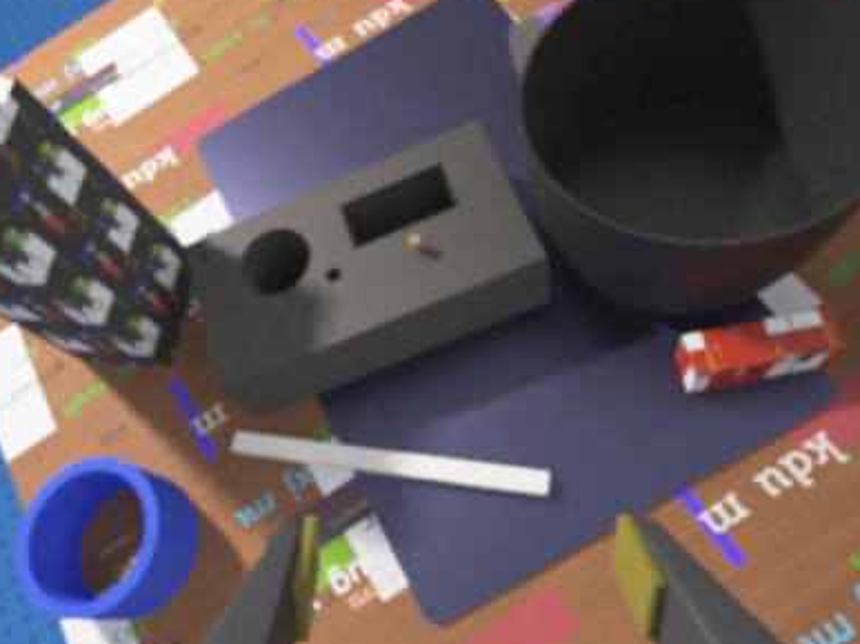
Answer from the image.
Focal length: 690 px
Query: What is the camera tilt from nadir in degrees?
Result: 26°
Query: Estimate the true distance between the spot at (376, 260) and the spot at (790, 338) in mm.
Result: 230 millimetres
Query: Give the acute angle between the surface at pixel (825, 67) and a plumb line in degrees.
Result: 6°
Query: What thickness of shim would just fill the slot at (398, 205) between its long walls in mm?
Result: 35 millimetres
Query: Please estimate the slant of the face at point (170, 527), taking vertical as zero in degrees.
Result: 0°
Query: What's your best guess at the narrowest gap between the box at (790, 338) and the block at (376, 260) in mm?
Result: 82 millimetres
